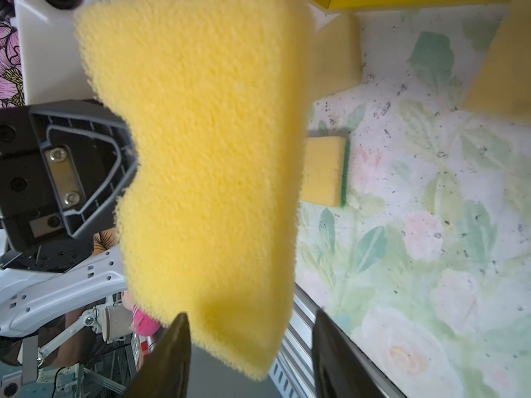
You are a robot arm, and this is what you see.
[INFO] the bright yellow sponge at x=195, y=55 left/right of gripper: left
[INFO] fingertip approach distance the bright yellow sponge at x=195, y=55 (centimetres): 1.2
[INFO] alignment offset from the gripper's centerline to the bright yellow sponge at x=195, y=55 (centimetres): 1.3 to the left / 8.2 up
